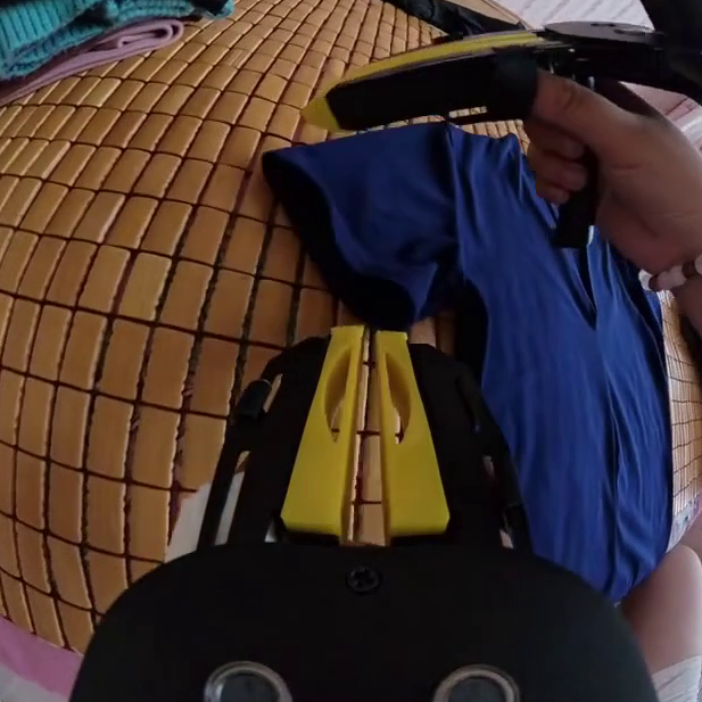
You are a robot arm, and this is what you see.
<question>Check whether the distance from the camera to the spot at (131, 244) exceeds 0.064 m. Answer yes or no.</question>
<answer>yes</answer>
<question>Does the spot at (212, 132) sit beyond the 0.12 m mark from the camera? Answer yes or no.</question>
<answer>yes</answer>
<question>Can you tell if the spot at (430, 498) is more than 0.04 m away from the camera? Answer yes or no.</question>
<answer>yes</answer>
